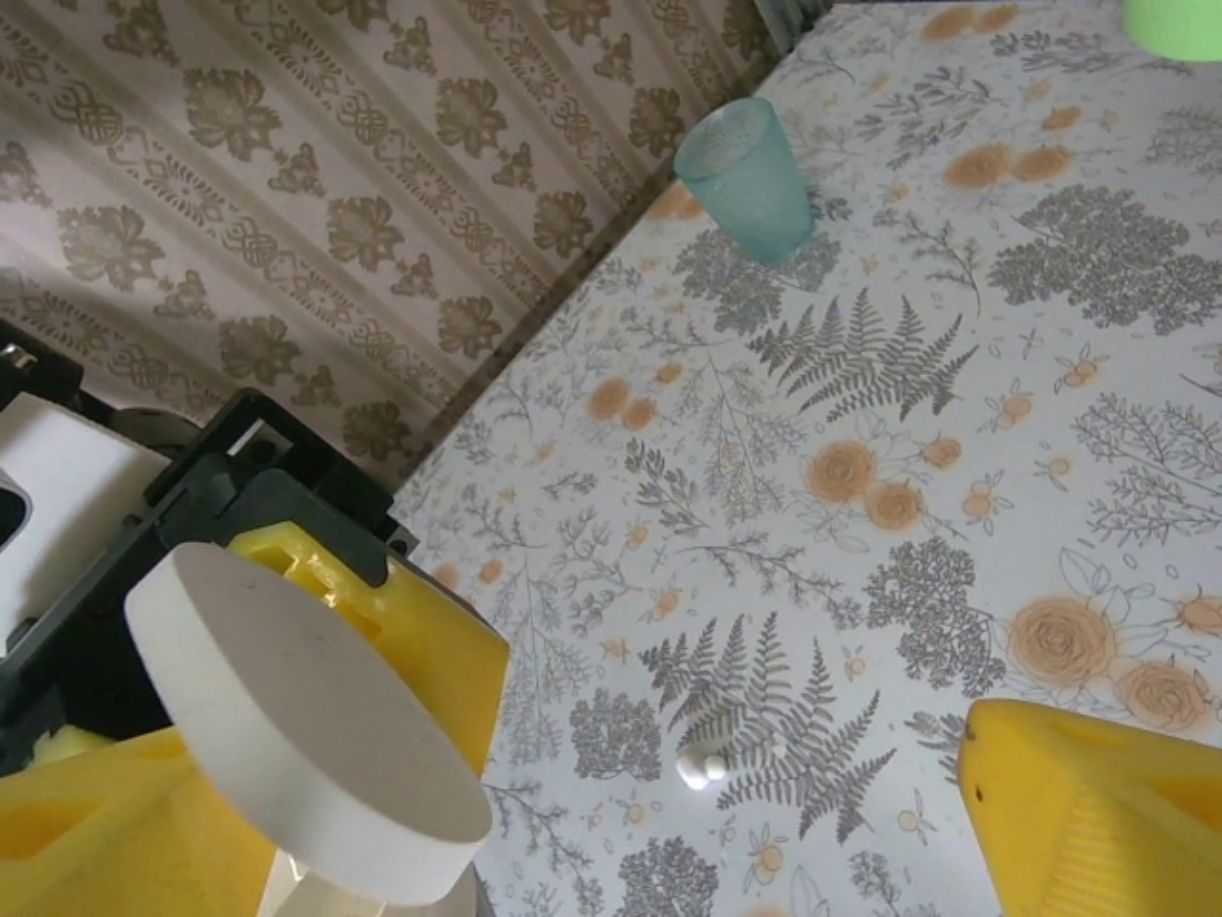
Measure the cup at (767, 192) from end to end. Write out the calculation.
True size ≈ 11.1 cm
Edge pixels: (707, 119), (805, 238)
Apparent size = √((805 − 707)² + (238 − 119)²) = 154 px
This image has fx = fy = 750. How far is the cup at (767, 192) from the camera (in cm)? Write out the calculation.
Distance = focal length × true size ÷ apparent size = 750 × 11.1 ÷ 154 = 54.1 cm
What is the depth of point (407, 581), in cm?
13.1
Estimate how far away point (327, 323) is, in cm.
68.5
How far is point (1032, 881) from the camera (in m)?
0.080
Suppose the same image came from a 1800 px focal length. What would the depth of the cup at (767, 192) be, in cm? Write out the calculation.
Distance = focal length × true size ÷ apparent size = 1800 × 11.1 ÷ 154 = 129.7 cm
